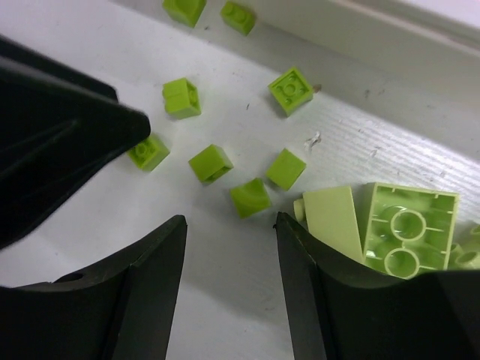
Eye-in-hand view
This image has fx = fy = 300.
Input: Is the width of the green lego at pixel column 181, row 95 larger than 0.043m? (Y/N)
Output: N
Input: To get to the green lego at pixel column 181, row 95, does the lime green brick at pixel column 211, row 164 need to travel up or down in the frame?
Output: Up
